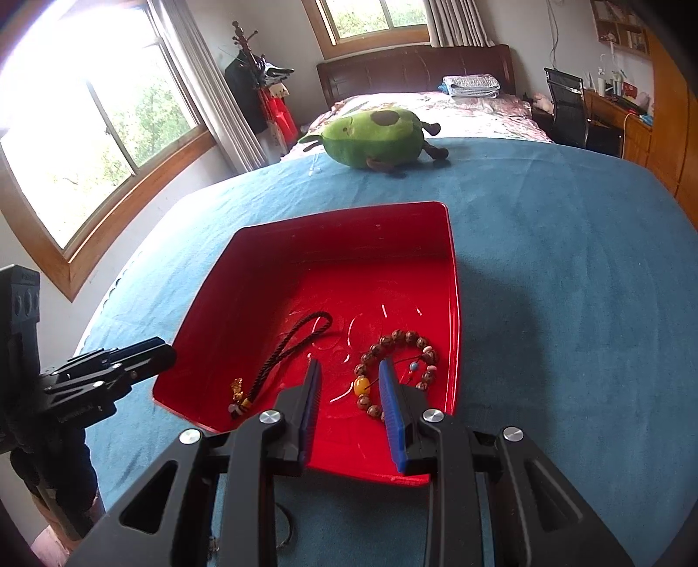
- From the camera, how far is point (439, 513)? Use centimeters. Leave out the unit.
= 4.2
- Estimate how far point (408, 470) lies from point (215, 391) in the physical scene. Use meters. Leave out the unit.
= 0.250
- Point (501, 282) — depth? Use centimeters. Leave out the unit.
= 23.4
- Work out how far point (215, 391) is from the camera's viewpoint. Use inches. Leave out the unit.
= 9.8
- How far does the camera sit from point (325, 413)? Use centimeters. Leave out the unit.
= 20.9
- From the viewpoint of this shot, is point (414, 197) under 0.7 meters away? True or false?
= True.
